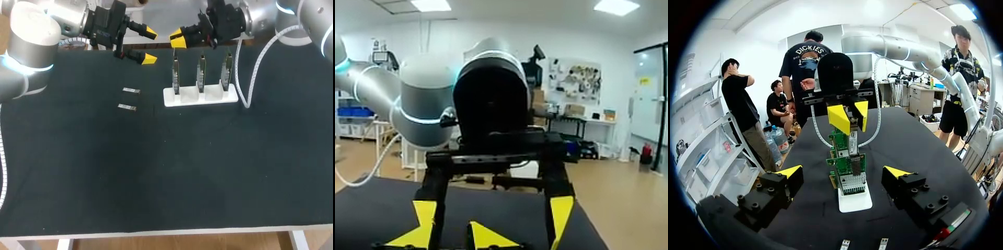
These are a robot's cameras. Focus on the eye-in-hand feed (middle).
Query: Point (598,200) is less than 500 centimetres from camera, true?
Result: Yes.
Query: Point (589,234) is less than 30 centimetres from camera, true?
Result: No.
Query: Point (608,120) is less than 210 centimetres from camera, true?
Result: No.
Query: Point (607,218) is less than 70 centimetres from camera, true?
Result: No.
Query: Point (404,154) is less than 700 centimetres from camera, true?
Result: Yes.
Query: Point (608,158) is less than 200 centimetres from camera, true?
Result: No.
